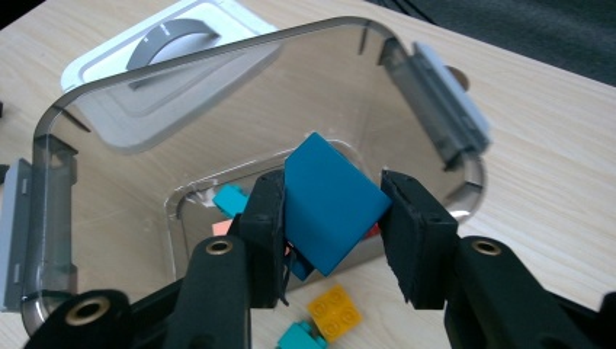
**Question:** Report the depth value at the yellow-orange brick. No need to be exact.
**Answer:** 0.24 m

**Question:** Jaw opening for the yellow-orange brick? No need to be exact.
**Answer:** 0.03 m

